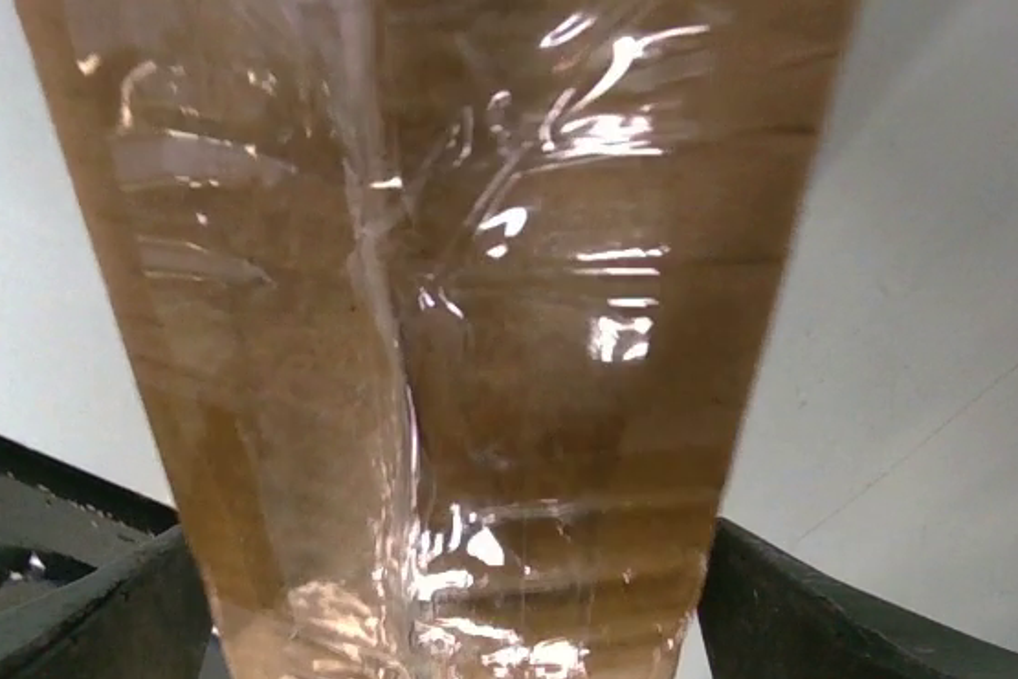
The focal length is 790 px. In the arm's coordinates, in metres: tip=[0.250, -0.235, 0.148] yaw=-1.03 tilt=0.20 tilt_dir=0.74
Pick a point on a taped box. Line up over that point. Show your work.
Taped box: pixel (441, 202)
Spot straight below the gripper: (453, 536)
Error right in the picture ≈ 0.001 m
Error up in the picture ≈ 0.075 m
Picture right, in the arm's axes = (cos(yaw), sin(yaw)) = (cos(-1.03), sin(-1.03)) = (0.515, -0.857)
Picture up, in the arm's axes = (-sin(yaw), cos(yaw)) = (0.857, 0.515)
Move = error right * picture right + error up * picture up = 0.001 * (0.515, -0.857) + 0.075 * (0.857, 0.515) = (0.065, 0.038) m
Goal = tip + move = (0.250, -0.235) + (0.065, 0.038) = (0.315, -0.197) m
Distance to move = sqrt(0.065^2 + 0.038^2) = 0.075 m
Lined up to begin with (within 0.02 m)? 0.075 >= 0.02, so no
